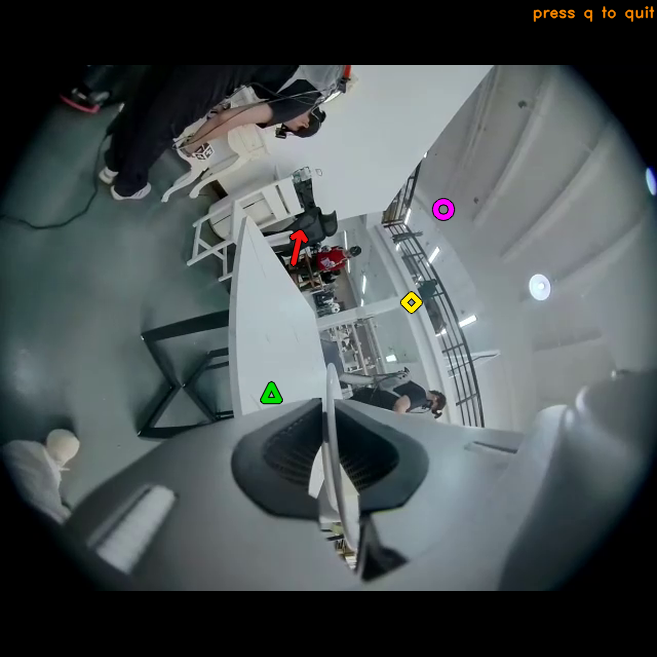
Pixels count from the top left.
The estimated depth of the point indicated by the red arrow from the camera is 1.39m.
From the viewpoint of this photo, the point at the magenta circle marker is 3.61m away.
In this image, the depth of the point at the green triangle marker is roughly 0.25m.
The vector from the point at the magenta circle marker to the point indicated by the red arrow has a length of 5.33m.
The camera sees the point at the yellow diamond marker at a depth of 3.23m.
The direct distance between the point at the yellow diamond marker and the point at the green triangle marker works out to 3.60m.
